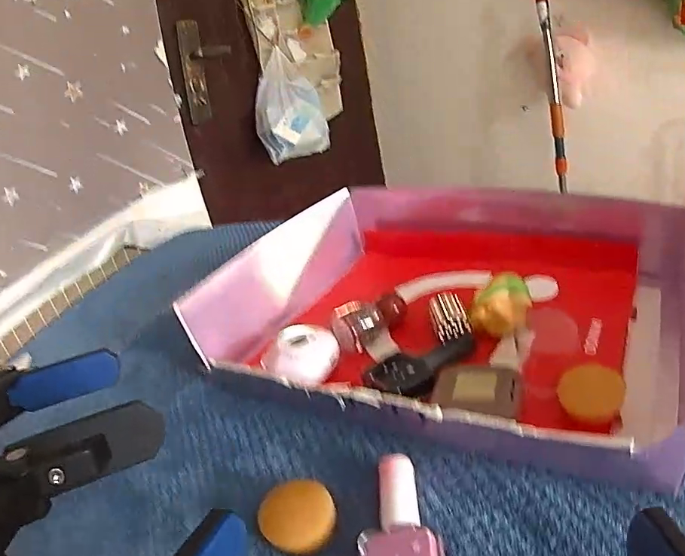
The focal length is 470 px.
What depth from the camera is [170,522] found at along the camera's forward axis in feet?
0.740

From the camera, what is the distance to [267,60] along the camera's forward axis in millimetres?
1127

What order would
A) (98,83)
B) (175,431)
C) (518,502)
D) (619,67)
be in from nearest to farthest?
(518,502), (175,431), (98,83), (619,67)

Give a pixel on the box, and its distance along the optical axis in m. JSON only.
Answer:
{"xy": [510, 453], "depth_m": 0.196}

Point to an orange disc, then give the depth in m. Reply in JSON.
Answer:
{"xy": [297, 514], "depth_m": 0.193}

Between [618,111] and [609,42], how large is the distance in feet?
0.714

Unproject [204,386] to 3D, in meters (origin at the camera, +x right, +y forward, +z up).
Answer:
(-0.108, 0.338, -0.078)

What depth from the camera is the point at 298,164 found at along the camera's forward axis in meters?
1.316

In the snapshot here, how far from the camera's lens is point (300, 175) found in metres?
1.329

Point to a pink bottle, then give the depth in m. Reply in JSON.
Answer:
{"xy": [405, 554], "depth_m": 0.158}

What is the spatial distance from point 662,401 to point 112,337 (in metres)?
0.516

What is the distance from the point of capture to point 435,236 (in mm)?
412

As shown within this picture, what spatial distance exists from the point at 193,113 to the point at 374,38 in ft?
2.554

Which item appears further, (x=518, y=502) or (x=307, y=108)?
(x=307, y=108)

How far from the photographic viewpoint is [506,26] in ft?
3.953

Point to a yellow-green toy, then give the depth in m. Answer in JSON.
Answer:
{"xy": [500, 302], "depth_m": 0.284}

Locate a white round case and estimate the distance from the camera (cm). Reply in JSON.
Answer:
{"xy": [307, 353], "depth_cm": 29.1}

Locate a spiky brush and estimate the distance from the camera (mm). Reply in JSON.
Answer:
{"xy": [451, 316], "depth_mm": 301}

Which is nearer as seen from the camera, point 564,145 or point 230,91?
point 230,91

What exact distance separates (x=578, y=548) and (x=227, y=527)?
5.85 inches

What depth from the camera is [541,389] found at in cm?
24.3

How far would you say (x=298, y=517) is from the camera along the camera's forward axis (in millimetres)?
191

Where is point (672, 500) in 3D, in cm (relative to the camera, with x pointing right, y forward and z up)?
(15.0, 15.3, -9.7)
